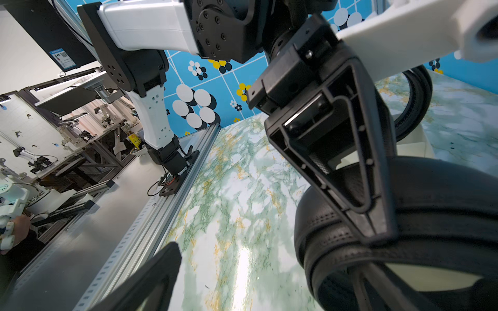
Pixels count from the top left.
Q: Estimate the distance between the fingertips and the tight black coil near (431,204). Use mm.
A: 81 mm
